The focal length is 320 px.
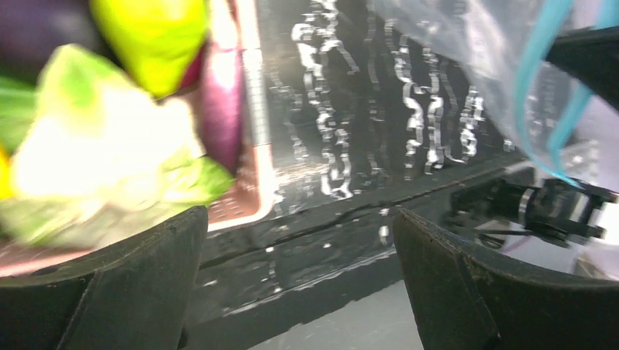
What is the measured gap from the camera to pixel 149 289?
96 mm

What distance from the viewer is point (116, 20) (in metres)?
0.200

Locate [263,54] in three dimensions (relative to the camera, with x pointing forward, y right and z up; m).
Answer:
(0.343, -0.044, 0.135)

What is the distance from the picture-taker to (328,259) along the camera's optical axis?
1.364ft

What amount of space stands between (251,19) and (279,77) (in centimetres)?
10.4

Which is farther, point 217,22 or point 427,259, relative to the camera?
point 217,22

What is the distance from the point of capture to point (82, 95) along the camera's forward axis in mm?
184

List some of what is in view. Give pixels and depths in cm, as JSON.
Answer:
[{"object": "green pear", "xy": [153, 36], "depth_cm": 20.6}]

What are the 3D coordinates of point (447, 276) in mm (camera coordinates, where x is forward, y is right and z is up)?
(96, 44, -30)

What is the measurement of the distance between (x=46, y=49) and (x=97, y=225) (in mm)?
127

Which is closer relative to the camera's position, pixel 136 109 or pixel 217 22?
pixel 136 109

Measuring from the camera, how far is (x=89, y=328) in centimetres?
6.9

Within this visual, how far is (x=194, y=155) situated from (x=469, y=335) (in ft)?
0.654

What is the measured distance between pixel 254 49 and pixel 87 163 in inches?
5.84

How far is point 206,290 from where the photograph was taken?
35.7 cm

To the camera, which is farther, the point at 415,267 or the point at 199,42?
the point at 199,42

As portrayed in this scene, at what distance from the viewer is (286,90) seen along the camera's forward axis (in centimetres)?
35.9

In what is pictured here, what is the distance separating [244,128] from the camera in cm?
27.6
